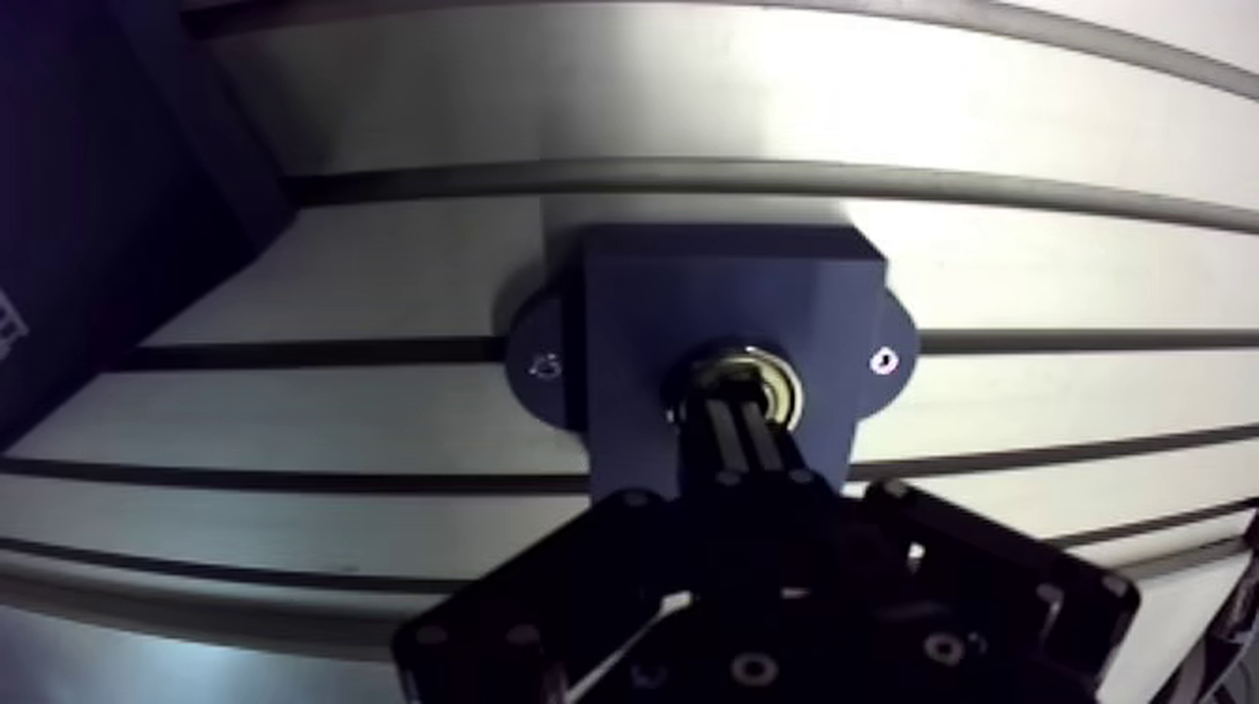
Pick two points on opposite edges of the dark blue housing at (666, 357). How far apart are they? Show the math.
Actual size ≈ 11.8 cm
Edges: (506, 368), (918, 342)
Apparent size = √((918 − 506)² + (368 − 342)²) = 413 px
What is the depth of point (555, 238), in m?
0.19
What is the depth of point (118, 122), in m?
0.16
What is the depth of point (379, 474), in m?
0.23
